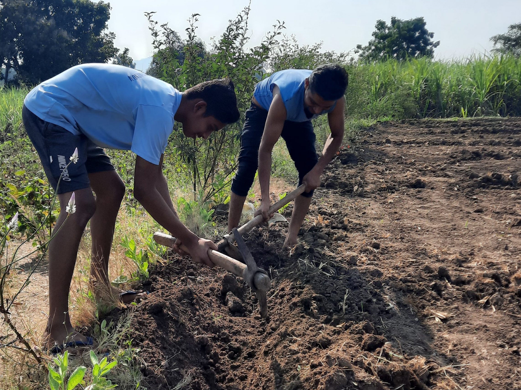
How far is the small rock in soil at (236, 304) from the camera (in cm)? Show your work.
Endpoints: (229, 291), (239, 315)
True size ≈ 18.9 cm
Size in the image = √((239 − 229)² + (315 − 291)²) = 26 px
Focal length ≈ 440 px
Depth = focal length × true size ÷ size in the image = 440 × 18.9 ÷ 26 = 319.8 cm
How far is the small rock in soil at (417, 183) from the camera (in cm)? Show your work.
Endpoints: (408, 184), (426, 184)
True size ≈ 23.8 cm
Size in the image = 426 − 408 = 18 px
Depth = focal length × true size ÷ size in the image = 440 × 23.8 ÷ 18 = 581.8 cm
